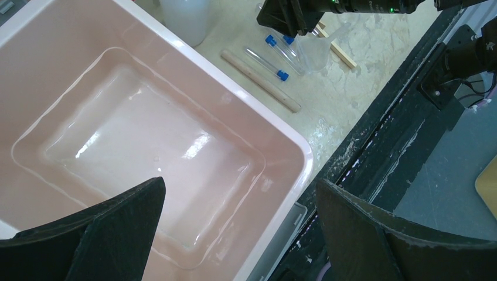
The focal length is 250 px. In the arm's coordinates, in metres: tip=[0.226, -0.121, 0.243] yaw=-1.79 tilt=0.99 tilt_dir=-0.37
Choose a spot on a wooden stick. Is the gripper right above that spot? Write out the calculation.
Wooden stick: at (228, 55)
Where the gripper would land: (211, 179)
Offset right in the picture ≈ 0.021 m
Offset up in the picture ≈ 0.189 m
Picture right, in the arm's axes = (cos(yaw), sin(yaw)) = (cos(-1.79), sin(-1.79)) = (-0.217, -0.976)
Picture up, in the arm's axes = (-sin(yaw), cos(yaw)) = (0.976, -0.217)
Move = offset right × picture right + offset up × picture up = 0.021 × (-0.217, -0.976) + 0.189 × (0.976, -0.217) = (0.180, -0.062) m
New position = tip + move = (0.226, -0.121) + (0.180, -0.062) = (0.406, -0.183) m
Distance to move = √(0.180² + (-0.062)²) = 0.190 m
Lined up (within 0.02 m)? 0.190 ≥ 0.02, so no
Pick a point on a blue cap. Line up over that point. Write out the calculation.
Blue cap: at (282, 74)
Where the gripper would land: (211, 179)
Offset right in the picture ≈ 0.109 m
Offset up in the picture ≈ 0.169 m
Picture right, in the arm's axes = (cos(yaw), sin(yaw)) = (cos(-1.79), sin(-1.79)) = (-0.217, -0.976)
Picture up, in the arm's axes = (-sin(yaw), cos(yaw)) = (0.976, -0.217)
Move = offset right × picture right + offset up × picture up = 0.109 × (-0.217, -0.976) + 0.169 × (0.976, -0.217) = (0.141, -0.143) m
New position = tip + move = (0.226, -0.121) + (0.141, -0.143) = (0.367, -0.264) m
Distance to move = √(0.141² + (-0.143)²) = 0.201 m
Lined up already (within 0.02 m)? 0.201 ≥ 0.02, so no
